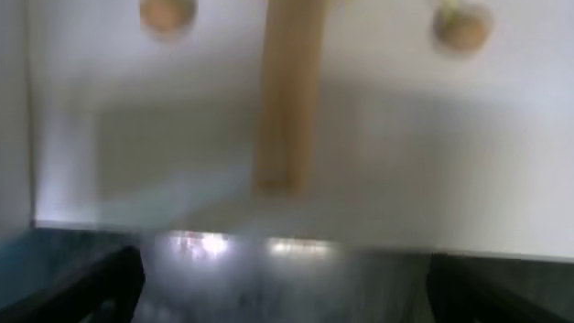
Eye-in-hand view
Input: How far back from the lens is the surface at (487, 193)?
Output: approx. 131mm
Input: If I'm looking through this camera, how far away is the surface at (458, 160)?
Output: approx. 128mm
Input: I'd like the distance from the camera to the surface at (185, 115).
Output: approx. 121mm
